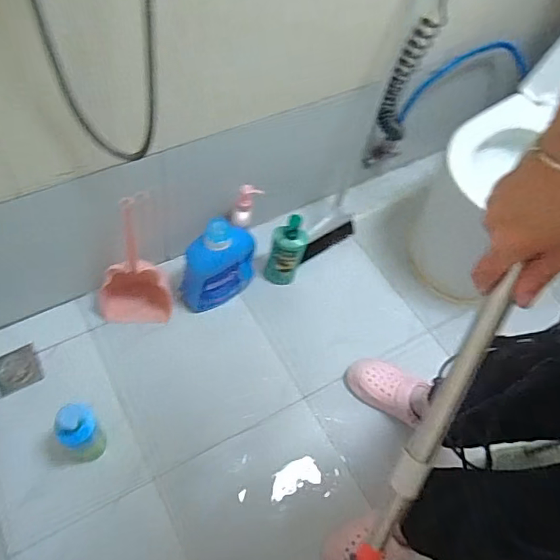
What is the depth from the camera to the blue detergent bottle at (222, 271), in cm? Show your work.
Edge pixels: (216, 218), (216, 308)
Actual span across the line of sight ≈ 23.1 cm
Span in pixels = 308 − 218 = 90 px
Focal length ≈ 480 px
Distance from the camera = focal length × actual span ÷ span in pixels = 480 × 23.1 ÷ 90 = 123.2 cm
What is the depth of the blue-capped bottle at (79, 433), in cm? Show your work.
Edge pixels: (80, 404), (80, 462)
Actual span across the line of sight ≈ 12.6 cm
Span in pixels = 462 − 404 = 58 px
Distance from the camera = focal length × actual span ÷ span in pixels = 480 × 12.6 ÷ 58 = 104.3 cm
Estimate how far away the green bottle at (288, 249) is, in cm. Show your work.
Edge pixels: (296, 214), (278, 285)
Actual span across the line of sight ≈ 19.9 cm
Span in pixels = √((296 − 278)² + (285 − 214)²) = 73 px
Distance from the camera = focal length × actual span ÷ span in pixels = 480 × 19.9 ÷ 73 = 130.8 cm
